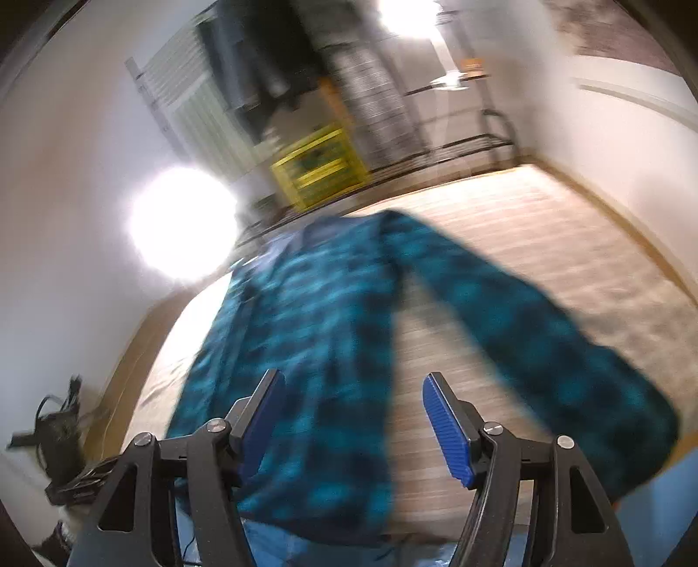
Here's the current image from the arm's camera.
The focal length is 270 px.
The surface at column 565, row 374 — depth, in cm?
17.6
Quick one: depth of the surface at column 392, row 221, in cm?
41.5
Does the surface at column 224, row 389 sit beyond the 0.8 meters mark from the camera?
no
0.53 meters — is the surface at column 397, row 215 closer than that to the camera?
yes
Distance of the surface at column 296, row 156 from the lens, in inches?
38.0
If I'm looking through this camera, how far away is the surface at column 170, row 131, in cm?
89.7
